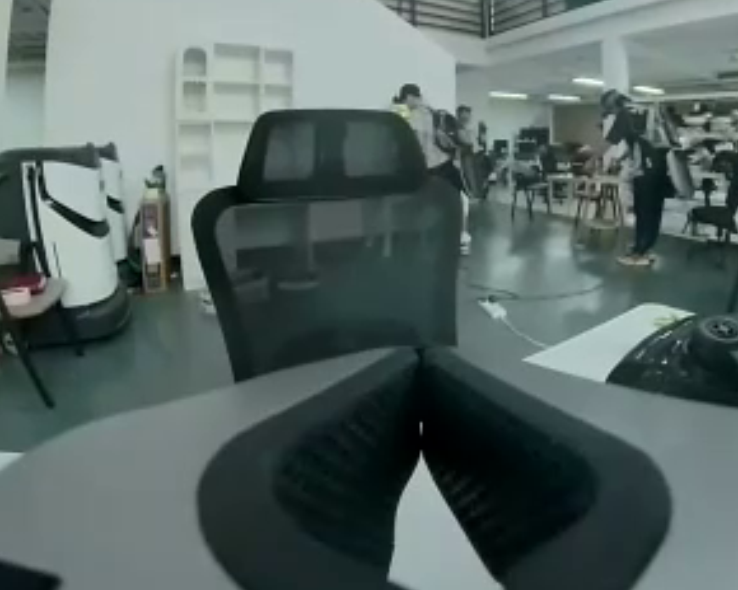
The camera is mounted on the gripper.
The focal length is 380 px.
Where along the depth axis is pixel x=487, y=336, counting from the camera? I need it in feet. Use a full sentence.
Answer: The distance from the camera to pixel x=487, y=336 is 8.2 feet.
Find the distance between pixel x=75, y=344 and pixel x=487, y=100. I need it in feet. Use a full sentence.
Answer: distance from pixel x=75, y=344 to pixel x=487, y=100 is roughly 21.8 feet
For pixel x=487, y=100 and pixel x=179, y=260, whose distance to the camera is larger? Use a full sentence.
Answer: Of the pair pixel x=487, y=100 and pixel x=179, y=260, the one farther out is pixel x=487, y=100.
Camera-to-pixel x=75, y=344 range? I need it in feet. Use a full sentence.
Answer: Pixel x=75, y=344 lies at roughly 7.4 feet from the camera.
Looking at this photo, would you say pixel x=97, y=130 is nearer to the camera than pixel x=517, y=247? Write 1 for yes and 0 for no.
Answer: 1
